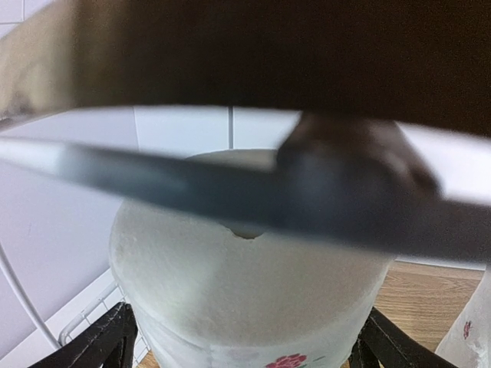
Prompt: If this photo were flipped horizontally, which side would the wood board at column 418, row 295 be on, left or right?
Response: Left

Prompt: Rotating the image by a half turn, which half holds the wood board at column 418, row 295, left or right?
Response: Left

